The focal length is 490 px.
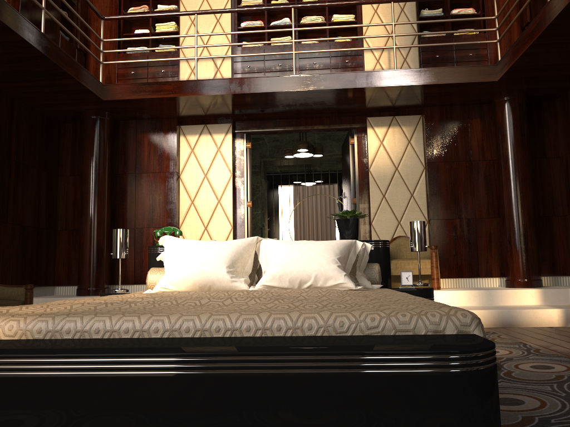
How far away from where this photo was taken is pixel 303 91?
15.6 feet

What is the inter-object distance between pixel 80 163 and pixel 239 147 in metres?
1.78

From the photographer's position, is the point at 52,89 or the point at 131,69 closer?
the point at 52,89

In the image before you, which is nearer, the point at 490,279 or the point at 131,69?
the point at 490,279

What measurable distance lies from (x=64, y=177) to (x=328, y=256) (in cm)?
419

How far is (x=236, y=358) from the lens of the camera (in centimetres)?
92

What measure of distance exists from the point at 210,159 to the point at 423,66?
259 cm

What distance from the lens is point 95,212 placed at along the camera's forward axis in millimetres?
5054

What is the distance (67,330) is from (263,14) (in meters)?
5.53

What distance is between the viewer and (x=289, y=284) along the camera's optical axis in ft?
7.57

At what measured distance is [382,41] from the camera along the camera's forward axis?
5.50 meters

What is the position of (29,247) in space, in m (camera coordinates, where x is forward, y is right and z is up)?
(4.92, -2.55, -0.34)

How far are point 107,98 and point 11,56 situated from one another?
1.09 m

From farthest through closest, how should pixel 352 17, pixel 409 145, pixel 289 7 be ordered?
1. pixel 352 17
2. pixel 409 145
3. pixel 289 7

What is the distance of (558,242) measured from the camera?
502cm

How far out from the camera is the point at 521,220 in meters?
4.70

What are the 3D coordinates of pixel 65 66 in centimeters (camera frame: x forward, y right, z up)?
(417, -186, 124)

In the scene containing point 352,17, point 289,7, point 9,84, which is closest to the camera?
point 9,84

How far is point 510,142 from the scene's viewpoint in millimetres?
4814

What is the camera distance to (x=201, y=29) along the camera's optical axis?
5683 millimetres

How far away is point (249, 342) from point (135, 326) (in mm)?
317

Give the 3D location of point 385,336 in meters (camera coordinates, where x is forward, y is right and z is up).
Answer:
(1.10, 0.22, -0.28)

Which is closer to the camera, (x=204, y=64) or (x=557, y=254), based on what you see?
(x=557, y=254)
